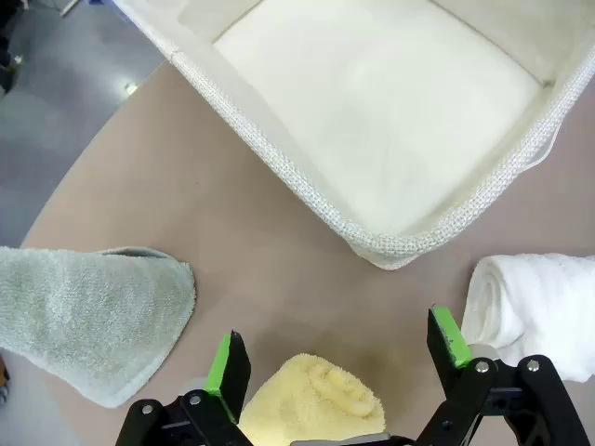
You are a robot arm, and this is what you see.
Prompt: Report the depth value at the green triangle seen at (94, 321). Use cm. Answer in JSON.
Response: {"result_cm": 16.8}

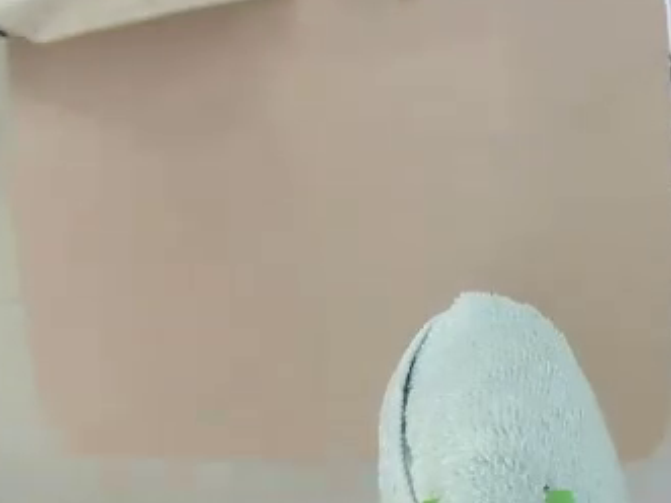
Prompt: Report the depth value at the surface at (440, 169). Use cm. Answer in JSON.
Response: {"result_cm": 57.7}

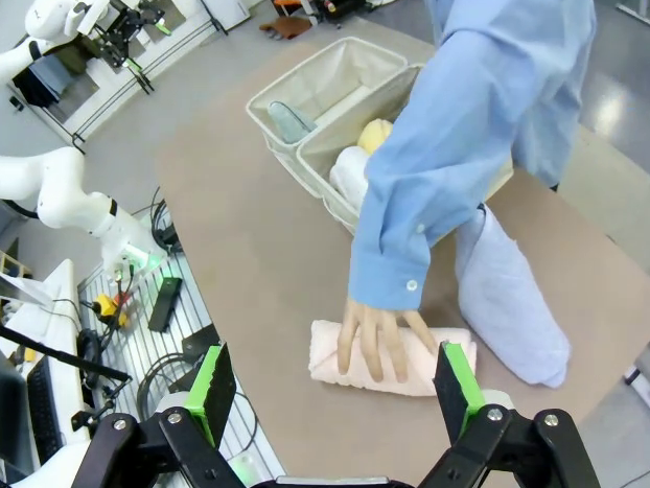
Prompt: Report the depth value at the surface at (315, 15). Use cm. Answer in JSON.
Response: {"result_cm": 286.1}

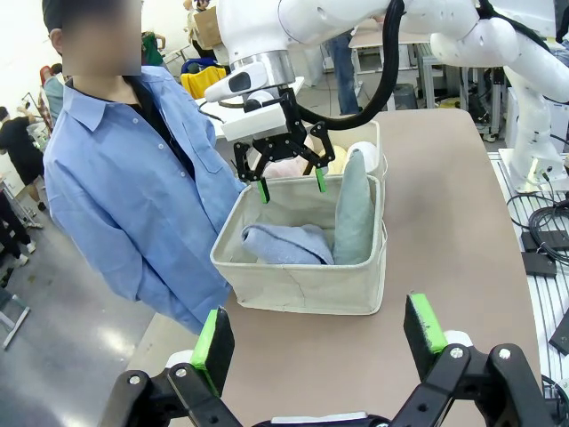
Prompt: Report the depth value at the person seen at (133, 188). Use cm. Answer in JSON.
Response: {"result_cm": 60.1}

